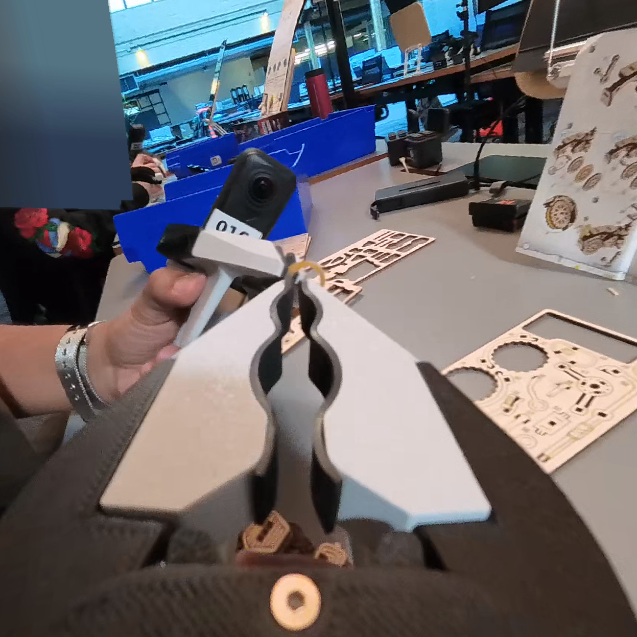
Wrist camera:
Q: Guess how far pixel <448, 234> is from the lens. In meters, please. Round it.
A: around 0.48 m
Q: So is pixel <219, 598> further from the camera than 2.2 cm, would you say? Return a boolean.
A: true
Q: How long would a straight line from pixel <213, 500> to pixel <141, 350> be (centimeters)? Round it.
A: around 21 cm
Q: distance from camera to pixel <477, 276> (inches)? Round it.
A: around 15 in
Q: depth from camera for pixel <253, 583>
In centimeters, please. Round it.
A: around 5 cm
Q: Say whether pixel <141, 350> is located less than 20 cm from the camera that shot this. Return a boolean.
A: false
